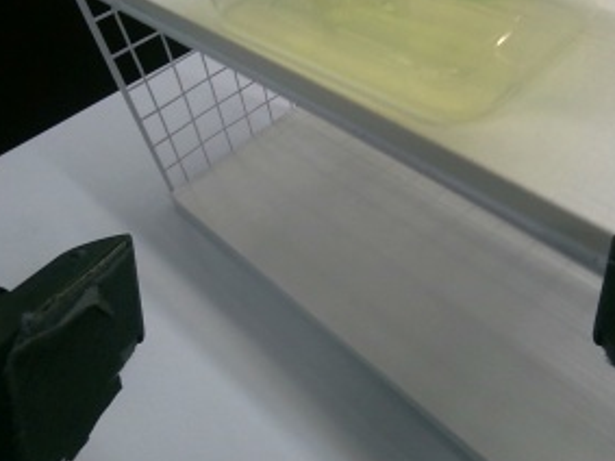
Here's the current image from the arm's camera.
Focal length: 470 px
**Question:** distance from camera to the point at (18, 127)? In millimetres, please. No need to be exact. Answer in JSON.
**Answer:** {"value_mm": 826}

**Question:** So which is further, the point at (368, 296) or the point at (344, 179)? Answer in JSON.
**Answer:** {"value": "point at (344, 179)"}

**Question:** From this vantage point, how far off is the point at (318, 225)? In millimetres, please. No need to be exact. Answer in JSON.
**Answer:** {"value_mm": 360}

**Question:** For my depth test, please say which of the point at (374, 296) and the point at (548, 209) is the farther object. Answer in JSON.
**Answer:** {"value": "point at (374, 296)"}

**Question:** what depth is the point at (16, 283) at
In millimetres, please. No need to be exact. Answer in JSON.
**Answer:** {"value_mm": 383}

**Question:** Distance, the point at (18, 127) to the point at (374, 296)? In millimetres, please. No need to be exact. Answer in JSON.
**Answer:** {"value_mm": 778}

